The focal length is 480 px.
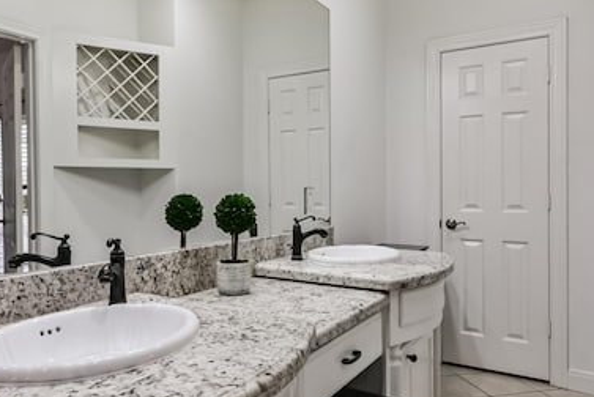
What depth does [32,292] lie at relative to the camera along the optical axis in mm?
1140

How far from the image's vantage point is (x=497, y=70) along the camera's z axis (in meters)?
2.97

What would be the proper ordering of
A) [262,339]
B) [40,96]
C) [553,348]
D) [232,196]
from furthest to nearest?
[553,348] > [232,196] > [40,96] > [262,339]

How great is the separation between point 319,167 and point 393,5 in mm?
1620

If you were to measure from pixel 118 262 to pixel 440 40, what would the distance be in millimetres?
2655

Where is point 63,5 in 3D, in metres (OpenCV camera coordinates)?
(-0.61, -0.51, 1.23)

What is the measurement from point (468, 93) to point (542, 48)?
1.53 feet

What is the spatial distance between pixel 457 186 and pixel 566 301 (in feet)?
2.95

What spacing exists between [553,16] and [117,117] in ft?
8.52

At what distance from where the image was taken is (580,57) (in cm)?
275

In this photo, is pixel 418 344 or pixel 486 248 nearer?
pixel 418 344

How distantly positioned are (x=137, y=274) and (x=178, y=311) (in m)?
0.37

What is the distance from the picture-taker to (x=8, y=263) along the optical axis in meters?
1.11

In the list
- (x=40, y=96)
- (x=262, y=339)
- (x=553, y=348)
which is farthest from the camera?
(x=553, y=348)

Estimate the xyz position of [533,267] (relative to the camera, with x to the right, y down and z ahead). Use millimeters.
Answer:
(1402, 408, 2900)

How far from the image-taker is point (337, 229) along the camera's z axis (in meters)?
2.54

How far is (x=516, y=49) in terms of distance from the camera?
2.92m

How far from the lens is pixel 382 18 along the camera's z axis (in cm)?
328

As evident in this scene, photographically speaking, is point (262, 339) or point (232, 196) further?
point (232, 196)

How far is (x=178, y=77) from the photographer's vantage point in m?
1.59

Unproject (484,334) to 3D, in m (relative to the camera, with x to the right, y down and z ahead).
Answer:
(1.18, 0.86, 3.06)

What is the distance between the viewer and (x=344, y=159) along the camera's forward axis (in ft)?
8.60

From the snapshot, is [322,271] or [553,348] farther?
[553,348]
